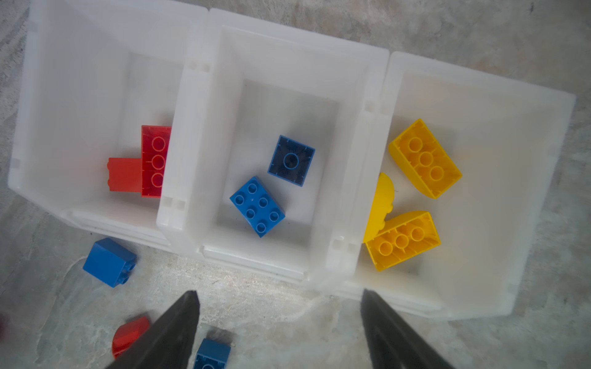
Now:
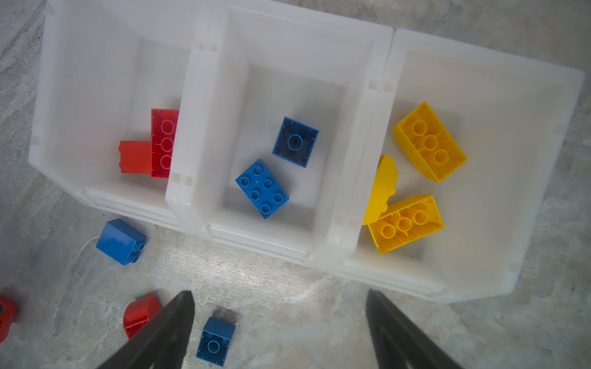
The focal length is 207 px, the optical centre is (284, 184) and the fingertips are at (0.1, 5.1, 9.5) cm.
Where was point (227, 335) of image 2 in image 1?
[222, 358]
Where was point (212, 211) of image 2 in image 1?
[206, 230]
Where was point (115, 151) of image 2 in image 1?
[103, 168]
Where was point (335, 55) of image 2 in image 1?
[331, 74]
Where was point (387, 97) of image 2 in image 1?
[384, 119]
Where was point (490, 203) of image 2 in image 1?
[486, 222]
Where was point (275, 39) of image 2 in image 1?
[270, 58]
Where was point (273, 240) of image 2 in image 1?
[269, 260]
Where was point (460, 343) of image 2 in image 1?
[458, 357]
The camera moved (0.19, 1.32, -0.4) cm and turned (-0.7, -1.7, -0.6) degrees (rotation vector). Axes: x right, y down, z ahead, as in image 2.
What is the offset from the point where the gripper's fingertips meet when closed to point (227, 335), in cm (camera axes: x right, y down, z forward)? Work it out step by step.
In image 1: (222, 358)
Lens distortion: small, but non-square pixels can throw off triangulation
Depth by eye ≈ 22.0 cm
Right of the camera ≈ -6.1 cm
Down from the camera ≈ 15.0 cm
Offset = (right, down, depth) − fingertips = (-6.1, 15.0, 22.0) − (0.1, 5.1, 9.5) = (-6.2, 9.9, 12.5) cm
Would closing now pinch that exact spot? no
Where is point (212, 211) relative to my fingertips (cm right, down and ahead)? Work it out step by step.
In image 1: (206, 230)
Lens distortion: small
Without the rotation = (206, 230) rotated by (0.7, 1.7, 0.6) degrees = (213, 226)
Disparity in y = 226 − 211 = 15 px
Pixels from centre = 226 − 184 = 42 px
Depth = (focal length × move down − pixels from centre × move ahead) ÷ disparity = (207 × 1.32 − 42 × (-0.4)) ÷ 15 = (273.24 − (-16.8)) ÷ 15 = 290.04 ÷ 15 = 19.3 cm
Right of the camera ≈ -6.7 cm
Down from the camera ≈ 2.3 cm
Offset = (right, down, depth) − fingertips = (-6.7, 2.3, 19.3) − (0.1, 5.1, 9.5) = (-6.8, -2.8, 9.8) cm
Would closing now pinch that exact spot? no
